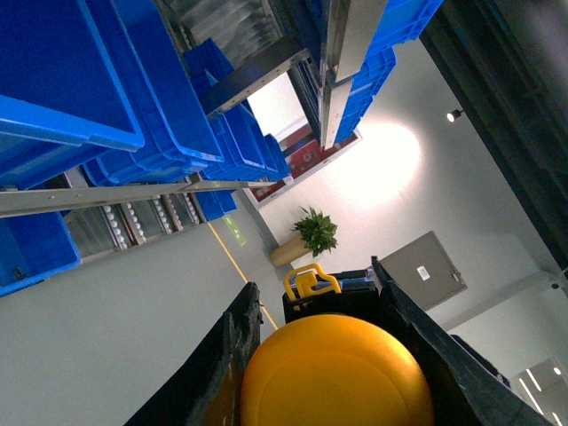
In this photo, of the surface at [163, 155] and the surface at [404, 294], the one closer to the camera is the surface at [404, 294].
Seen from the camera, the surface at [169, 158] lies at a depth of 0.560 m.
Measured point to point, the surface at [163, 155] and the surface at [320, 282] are 0.498 m apart.
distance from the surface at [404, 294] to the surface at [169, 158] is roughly 0.529 m
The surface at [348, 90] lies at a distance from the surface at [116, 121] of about 0.798 m.
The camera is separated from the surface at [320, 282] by 0.101 m.
